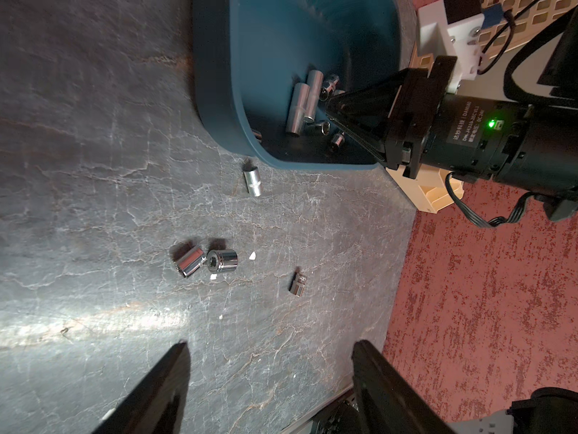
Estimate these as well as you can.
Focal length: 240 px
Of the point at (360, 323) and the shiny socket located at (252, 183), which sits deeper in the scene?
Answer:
the point at (360, 323)
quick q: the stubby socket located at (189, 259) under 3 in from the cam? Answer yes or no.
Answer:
no
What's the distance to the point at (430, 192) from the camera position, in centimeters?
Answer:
62.4 cm
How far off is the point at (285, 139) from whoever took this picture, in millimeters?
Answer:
259 mm
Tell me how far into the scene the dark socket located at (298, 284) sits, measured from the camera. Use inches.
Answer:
12.3 in
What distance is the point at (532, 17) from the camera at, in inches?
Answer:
15.7 in
